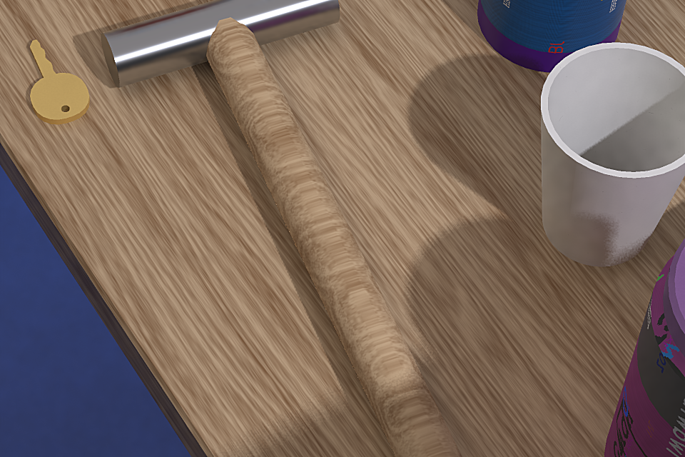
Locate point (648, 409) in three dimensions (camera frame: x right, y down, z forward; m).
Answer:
(0.115, 0.068, 0.748)

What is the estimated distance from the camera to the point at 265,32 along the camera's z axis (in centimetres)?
93.1

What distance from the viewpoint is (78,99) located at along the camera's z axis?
92.2cm

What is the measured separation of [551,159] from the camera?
83.4cm

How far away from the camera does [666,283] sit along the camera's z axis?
721 mm

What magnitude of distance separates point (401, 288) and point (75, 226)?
0.15m

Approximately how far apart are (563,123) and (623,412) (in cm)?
14.9

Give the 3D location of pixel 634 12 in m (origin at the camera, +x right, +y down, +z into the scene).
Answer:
(0.142, -0.105, 0.968)

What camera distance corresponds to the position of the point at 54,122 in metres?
0.92

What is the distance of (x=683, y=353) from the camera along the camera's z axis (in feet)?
2.33

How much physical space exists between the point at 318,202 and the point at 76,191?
114 millimetres

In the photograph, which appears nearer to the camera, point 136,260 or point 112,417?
point 136,260

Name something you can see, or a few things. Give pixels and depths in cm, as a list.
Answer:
- key (57,92): 92.4 cm

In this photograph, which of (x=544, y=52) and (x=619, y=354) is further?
(x=544, y=52)

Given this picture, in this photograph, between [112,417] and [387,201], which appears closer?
[387,201]

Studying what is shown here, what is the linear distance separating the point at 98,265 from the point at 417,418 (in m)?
0.17

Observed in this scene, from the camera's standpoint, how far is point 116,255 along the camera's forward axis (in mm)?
880

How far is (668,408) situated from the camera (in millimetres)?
732
